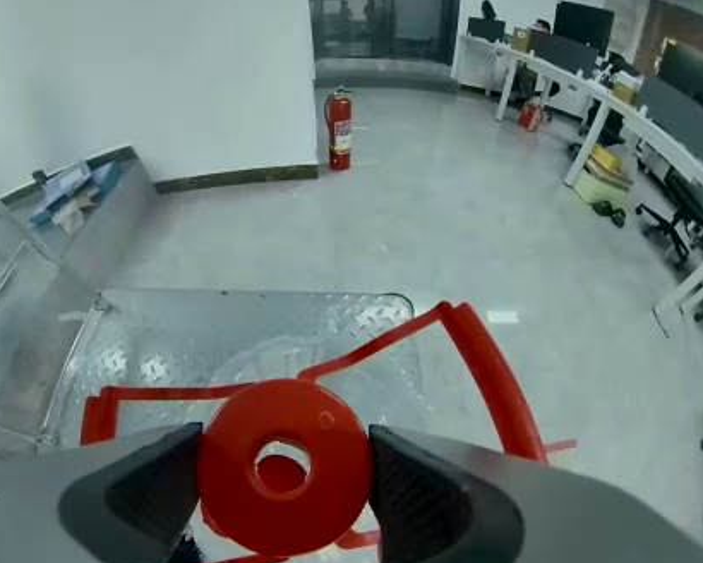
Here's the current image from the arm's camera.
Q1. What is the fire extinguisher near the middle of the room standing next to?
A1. The end of a white wall

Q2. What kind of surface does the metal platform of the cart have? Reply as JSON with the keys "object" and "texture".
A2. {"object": "metal cart platform", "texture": "raised tread pattern"}

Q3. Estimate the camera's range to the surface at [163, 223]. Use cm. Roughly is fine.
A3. 118 cm

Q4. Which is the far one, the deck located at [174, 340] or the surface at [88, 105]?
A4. The surface at [88, 105]

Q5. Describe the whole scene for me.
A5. A gripper holds a round red part with a hole in its middle, above a metal platform cart in an office with a pale, shiny floor. A red fire extinguisher stands by a white wall, and glass doors are visible at the back. Along the right side are white desks with monitors, office chairs and some boxes underneath.

